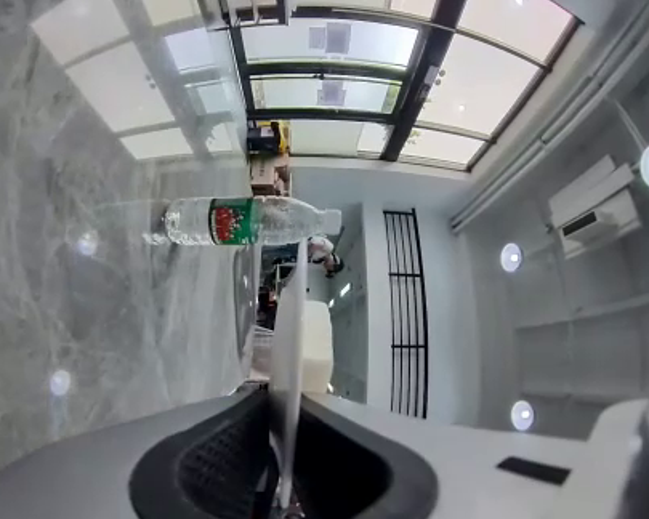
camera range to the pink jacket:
not in the image
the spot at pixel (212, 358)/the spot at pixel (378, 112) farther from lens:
the spot at pixel (378, 112)
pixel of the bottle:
(231, 223)
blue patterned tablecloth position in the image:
not in frame
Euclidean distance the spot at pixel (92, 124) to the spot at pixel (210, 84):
0.35 metres
